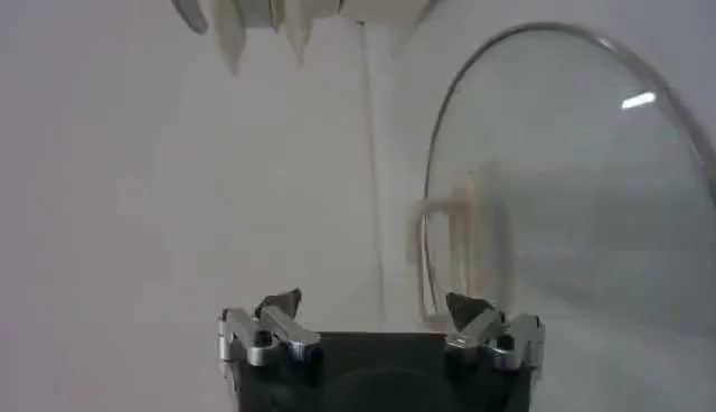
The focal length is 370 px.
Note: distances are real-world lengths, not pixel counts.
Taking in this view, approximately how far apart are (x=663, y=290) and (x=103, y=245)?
687 millimetres

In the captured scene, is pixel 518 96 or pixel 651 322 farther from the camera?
pixel 518 96

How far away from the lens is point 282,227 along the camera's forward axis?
24.76 inches

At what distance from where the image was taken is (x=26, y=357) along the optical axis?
577mm

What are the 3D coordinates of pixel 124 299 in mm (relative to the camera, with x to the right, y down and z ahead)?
(-375, 151, 596)

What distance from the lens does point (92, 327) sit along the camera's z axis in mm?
590

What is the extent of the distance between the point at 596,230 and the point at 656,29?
0.088m

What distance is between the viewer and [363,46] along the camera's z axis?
62.6 cm

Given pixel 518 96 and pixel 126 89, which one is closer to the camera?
pixel 518 96

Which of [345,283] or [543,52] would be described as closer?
[543,52]

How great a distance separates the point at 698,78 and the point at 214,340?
666 millimetres

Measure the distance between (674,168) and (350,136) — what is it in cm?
52.4

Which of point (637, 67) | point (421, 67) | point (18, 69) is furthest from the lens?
point (18, 69)

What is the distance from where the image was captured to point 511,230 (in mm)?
247

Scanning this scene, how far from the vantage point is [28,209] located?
1.857ft

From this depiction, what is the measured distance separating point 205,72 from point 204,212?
0.227m

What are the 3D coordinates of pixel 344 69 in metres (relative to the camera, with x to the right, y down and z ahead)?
(-0.020, -0.233, 0.631)

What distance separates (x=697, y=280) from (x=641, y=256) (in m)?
0.022

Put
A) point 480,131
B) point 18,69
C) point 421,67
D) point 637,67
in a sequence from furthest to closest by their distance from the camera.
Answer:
1. point 18,69
2. point 421,67
3. point 480,131
4. point 637,67

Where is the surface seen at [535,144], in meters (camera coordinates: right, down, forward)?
(0.106, -0.036, 0.217)

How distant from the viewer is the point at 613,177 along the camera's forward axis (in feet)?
0.550

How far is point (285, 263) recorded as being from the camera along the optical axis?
0.633 metres

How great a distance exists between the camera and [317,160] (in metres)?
0.632
